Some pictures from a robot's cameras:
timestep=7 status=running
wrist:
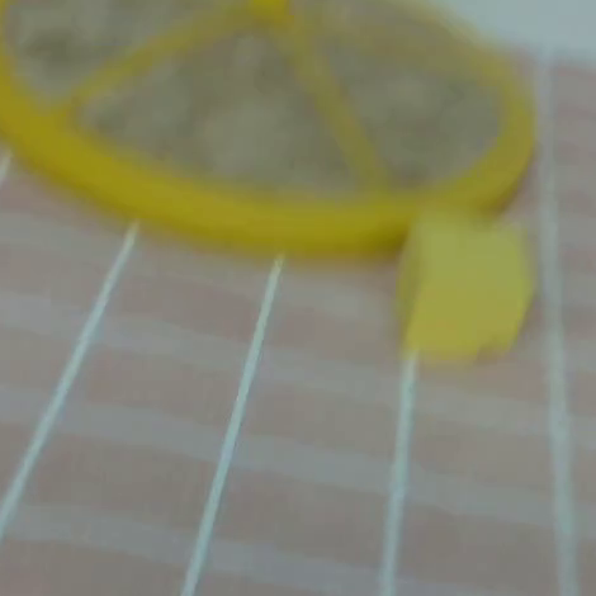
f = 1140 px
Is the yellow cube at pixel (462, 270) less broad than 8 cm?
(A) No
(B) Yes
(B) Yes
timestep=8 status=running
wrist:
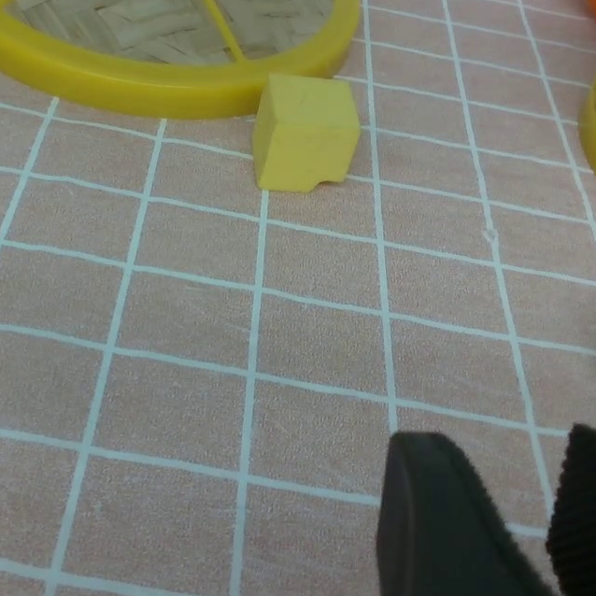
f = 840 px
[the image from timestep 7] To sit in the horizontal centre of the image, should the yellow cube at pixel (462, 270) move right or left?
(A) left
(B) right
(A) left
